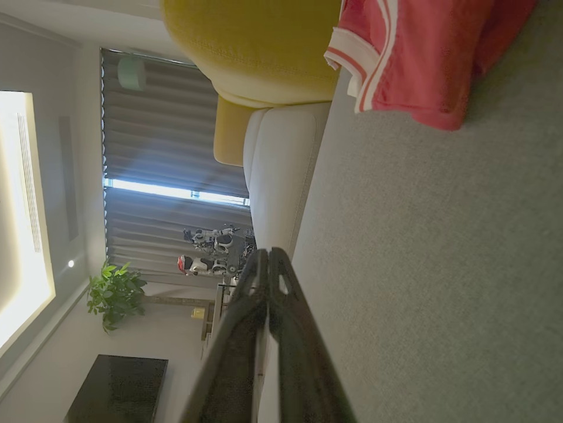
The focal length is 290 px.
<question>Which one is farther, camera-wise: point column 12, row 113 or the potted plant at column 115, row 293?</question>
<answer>the potted plant at column 115, row 293</answer>
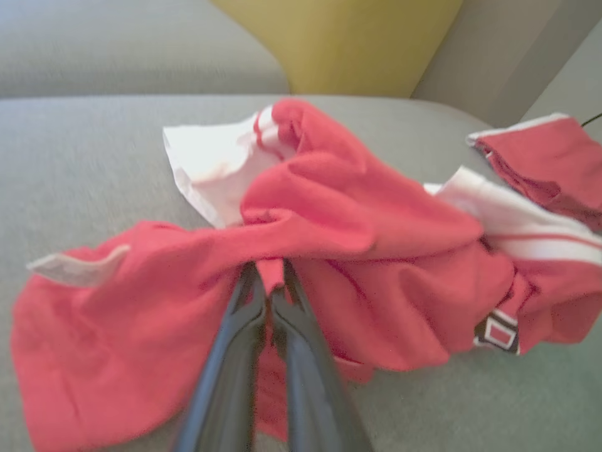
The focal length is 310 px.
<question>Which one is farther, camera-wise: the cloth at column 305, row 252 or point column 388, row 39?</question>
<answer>point column 388, row 39</answer>
